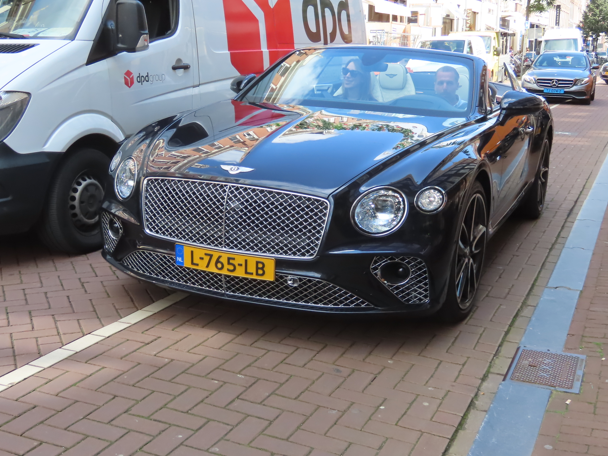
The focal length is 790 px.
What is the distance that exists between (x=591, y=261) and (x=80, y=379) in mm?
3836

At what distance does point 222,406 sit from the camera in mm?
3369

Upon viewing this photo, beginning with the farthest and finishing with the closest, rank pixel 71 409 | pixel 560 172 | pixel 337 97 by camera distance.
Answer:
pixel 560 172 > pixel 337 97 > pixel 71 409

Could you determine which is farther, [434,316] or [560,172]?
[560,172]

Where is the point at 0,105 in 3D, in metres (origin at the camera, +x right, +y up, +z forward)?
(-1.86, 0.75, 4.83)

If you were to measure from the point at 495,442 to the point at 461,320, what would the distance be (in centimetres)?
130

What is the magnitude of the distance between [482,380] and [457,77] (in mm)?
2305

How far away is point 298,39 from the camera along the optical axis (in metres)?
8.48

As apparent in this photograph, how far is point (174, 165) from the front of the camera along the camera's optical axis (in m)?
4.19

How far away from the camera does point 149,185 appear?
165 inches

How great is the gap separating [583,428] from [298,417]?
1.17 m

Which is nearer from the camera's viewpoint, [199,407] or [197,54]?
[199,407]

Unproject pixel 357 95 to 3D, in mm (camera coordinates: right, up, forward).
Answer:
(356, 875, 5205)

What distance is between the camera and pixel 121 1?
18.0 feet

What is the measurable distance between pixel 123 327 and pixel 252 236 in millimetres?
926

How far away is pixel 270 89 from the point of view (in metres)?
5.46

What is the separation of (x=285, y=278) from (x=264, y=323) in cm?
59

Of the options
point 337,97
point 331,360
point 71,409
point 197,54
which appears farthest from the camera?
point 197,54

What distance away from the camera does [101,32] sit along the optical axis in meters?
5.53

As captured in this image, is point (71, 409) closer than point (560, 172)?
Yes

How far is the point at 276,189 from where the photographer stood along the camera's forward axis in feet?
12.7

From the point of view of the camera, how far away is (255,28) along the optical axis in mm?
7579

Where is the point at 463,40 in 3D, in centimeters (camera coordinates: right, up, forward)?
(445, 524, 2199)
